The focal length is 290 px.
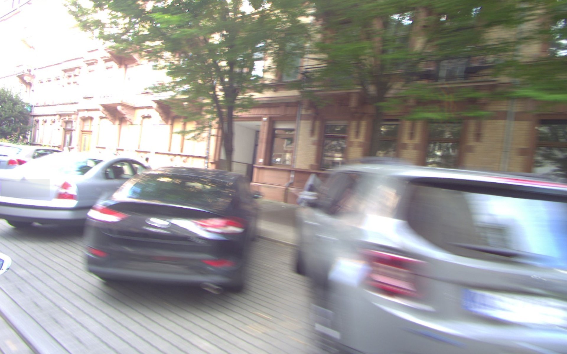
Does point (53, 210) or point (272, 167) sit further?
point (272, 167)

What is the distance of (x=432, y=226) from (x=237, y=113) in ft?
39.2

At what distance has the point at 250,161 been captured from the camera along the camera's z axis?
18133mm

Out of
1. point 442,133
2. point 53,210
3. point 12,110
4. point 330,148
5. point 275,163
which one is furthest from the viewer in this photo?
point 12,110

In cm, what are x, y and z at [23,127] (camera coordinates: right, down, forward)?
(-2452, -518, 2738)

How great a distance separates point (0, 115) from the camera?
86.4 feet

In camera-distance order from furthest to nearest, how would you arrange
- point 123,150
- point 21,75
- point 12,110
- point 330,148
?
point 21,75, point 12,110, point 123,150, point 330,148

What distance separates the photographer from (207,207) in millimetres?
3009

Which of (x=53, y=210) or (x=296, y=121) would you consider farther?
(x=296, y=121)

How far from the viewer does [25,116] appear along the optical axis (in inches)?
1102

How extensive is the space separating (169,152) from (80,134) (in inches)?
489

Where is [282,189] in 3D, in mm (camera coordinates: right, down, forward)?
(-97, 202, 13077)

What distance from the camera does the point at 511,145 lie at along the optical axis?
8941mm

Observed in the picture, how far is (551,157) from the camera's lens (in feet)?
42.9

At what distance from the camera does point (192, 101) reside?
927 cm

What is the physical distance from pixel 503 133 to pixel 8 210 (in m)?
12.0

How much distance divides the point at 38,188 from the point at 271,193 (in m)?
9.46

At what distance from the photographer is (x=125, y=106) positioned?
19347 millimetres

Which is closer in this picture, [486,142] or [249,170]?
[486,142]

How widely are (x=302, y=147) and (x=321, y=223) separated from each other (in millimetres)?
9994

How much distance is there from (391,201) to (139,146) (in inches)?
820

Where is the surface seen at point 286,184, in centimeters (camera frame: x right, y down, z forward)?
(9, -2, 1303)

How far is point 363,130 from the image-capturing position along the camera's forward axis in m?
11.3
